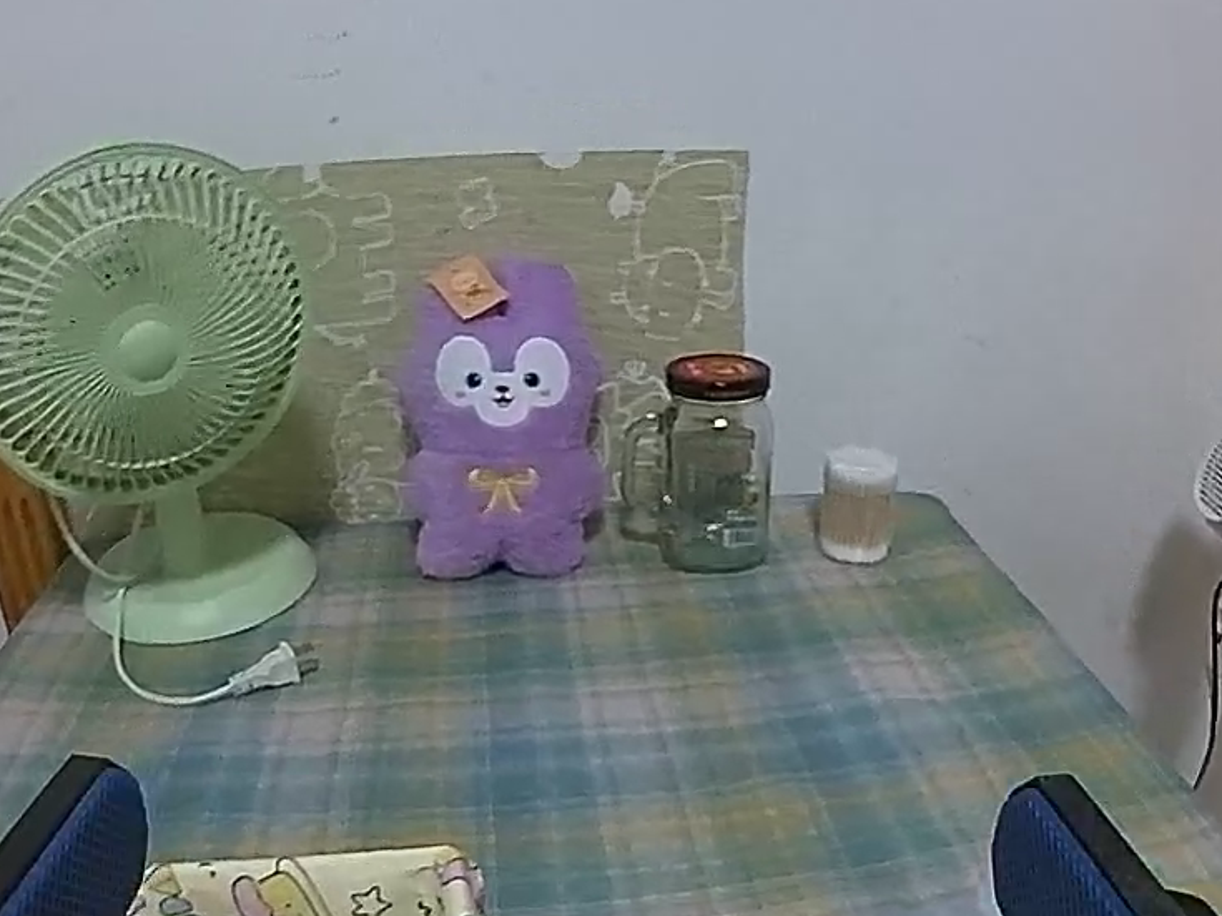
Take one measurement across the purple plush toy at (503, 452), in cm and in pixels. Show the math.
True span ≈ 21.6 cm
Endpoints: (497, 263), (508, 566)
Apparent span = √((508 - 497)² + (566 - 263)²) = 303 px
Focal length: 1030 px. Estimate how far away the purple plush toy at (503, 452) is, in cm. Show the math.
Distance from the camera = focal length · true span / apparent span = 1030 · 21.6 / 303 = 73.4 cm
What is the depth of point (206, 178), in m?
0.53
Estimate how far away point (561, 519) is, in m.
0.71
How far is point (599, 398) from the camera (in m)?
0.79
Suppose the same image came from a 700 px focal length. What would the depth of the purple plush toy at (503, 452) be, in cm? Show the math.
Distance from the camera = focal length · true span / apparent span = 700 · 21.6 / 303 = 49.9 cm
